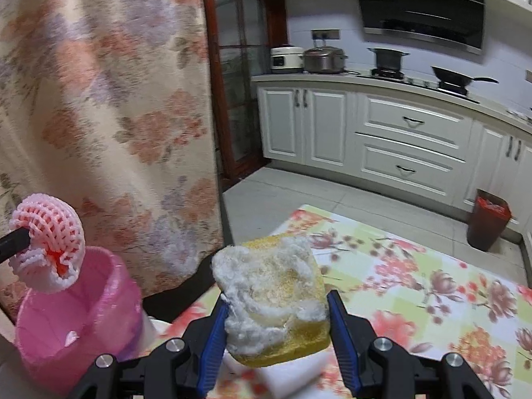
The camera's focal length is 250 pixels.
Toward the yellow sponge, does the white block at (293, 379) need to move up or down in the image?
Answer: up
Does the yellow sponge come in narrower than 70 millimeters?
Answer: yes
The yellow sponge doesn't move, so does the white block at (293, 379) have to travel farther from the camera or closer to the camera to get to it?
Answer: closer
